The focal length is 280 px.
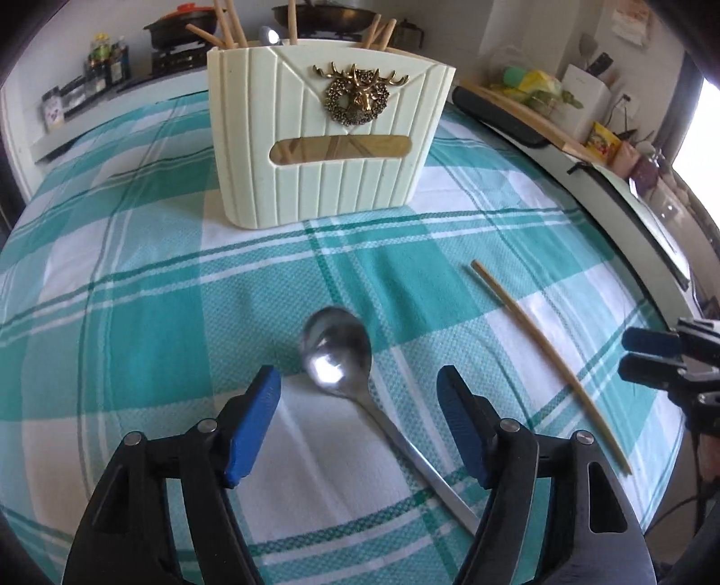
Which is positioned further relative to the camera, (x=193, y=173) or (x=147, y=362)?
(x=193, y=173)

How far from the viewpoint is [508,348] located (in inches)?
6.20

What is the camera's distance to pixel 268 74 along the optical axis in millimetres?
98

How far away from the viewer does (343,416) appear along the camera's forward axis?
4.74 inches

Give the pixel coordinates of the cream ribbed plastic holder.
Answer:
[324,135]

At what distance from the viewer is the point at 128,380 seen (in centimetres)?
10.6

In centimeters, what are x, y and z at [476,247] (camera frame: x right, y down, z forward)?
(9.7, -4.1, 21.0)

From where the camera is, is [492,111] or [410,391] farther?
[492,111]

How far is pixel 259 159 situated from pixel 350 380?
129mm

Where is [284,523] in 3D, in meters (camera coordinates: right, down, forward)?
(-0.031, 0.097, 0.087)

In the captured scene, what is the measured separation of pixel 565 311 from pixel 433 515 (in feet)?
0.62

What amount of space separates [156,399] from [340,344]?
0.10m

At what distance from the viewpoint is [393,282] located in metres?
0.17

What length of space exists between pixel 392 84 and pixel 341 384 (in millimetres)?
166

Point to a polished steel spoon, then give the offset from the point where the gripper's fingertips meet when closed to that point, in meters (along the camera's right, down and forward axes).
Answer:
(339, 356), offset (-0.008, -0.008, -0.007)

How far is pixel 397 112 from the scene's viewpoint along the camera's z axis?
0.475 feet

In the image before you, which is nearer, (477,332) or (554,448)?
(554,448)

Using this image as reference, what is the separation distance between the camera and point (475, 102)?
431mm

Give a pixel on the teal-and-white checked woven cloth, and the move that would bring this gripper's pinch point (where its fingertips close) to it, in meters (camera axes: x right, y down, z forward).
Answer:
[134, 292], offset (-0.142, -0.038, 0.005)

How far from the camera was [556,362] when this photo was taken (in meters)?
0.16
